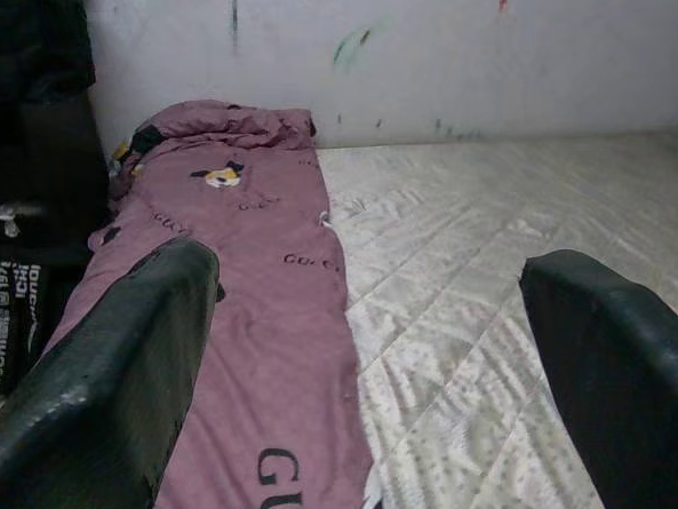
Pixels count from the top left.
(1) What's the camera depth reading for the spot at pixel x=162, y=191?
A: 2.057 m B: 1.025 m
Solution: B
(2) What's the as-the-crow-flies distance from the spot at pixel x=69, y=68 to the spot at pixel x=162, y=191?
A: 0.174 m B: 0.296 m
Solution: B
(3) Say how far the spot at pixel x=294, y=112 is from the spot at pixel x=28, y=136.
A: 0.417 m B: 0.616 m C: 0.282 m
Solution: B
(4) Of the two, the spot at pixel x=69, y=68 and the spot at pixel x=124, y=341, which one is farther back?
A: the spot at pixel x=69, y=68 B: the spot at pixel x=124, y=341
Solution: A
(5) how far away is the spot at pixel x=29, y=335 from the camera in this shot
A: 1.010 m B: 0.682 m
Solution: A
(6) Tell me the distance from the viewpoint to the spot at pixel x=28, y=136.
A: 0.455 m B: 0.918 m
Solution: B
